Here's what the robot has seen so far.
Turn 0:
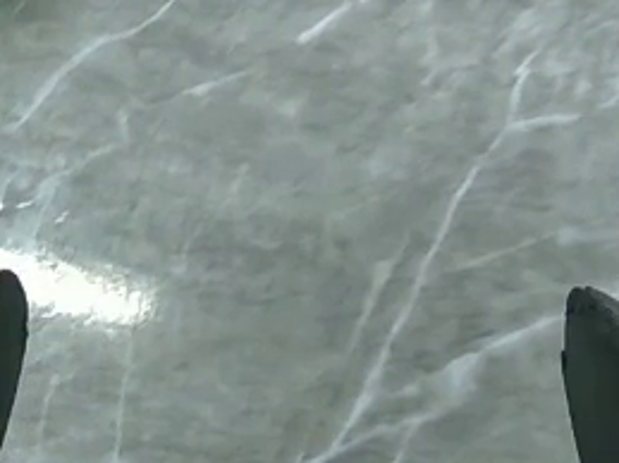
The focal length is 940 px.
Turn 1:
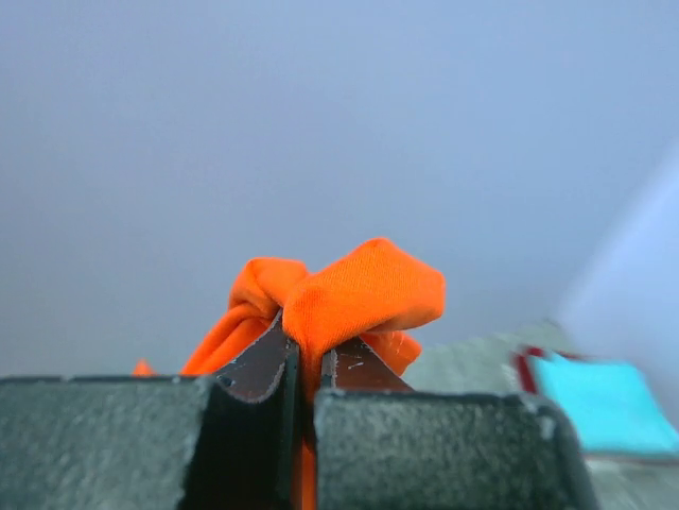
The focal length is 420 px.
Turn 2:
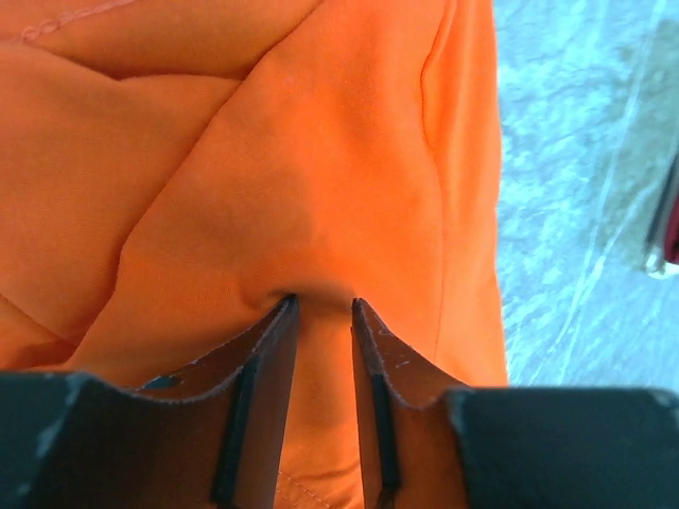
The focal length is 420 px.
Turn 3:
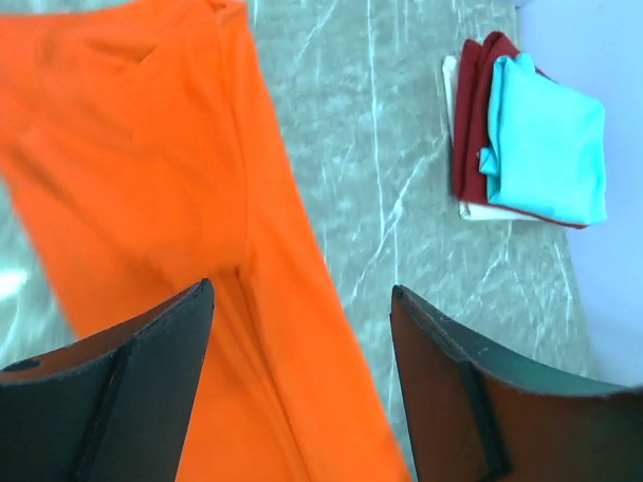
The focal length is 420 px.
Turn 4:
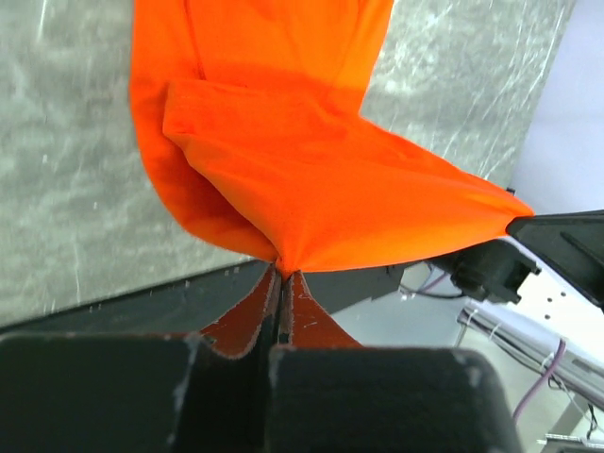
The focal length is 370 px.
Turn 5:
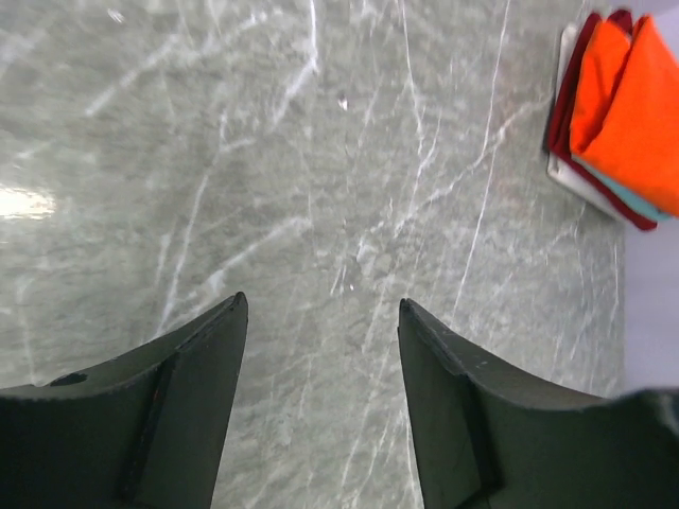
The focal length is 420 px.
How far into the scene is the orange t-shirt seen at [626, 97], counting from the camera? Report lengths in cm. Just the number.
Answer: 48.6
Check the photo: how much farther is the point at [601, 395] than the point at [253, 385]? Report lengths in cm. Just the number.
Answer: 34.7
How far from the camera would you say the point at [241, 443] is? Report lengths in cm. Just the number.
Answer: 30.6
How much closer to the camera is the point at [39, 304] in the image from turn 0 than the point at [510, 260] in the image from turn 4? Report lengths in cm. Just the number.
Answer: 18.8
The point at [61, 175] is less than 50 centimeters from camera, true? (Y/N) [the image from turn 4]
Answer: Y
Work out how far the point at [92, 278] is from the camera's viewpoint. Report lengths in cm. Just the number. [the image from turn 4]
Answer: 28.5
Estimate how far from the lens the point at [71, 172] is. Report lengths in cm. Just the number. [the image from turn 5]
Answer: 24.4
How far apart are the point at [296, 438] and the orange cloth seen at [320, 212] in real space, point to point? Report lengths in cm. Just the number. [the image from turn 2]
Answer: 8.3
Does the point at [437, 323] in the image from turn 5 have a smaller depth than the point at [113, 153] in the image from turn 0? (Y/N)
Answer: Y
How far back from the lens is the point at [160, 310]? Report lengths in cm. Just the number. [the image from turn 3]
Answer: 11.3
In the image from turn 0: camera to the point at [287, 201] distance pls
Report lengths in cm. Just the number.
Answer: 32.1
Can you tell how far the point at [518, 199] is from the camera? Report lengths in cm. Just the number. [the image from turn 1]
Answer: 71.5
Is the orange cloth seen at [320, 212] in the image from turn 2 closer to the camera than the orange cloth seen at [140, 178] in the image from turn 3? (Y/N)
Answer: Y
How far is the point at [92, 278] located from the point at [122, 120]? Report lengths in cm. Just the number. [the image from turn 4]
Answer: 12.5
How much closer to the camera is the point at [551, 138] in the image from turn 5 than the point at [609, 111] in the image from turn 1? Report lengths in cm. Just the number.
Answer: 13.0
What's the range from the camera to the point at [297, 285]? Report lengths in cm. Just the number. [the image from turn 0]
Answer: 31.6
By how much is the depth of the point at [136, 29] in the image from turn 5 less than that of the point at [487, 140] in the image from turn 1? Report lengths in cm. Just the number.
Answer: 33.7
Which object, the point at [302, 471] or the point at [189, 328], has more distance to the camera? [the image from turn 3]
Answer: point at [302, 471]
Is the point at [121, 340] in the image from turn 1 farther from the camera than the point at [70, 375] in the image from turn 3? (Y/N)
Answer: Y
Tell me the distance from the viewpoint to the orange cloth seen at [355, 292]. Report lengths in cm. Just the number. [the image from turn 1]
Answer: 11.5
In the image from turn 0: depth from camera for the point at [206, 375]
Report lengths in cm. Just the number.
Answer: 30.4
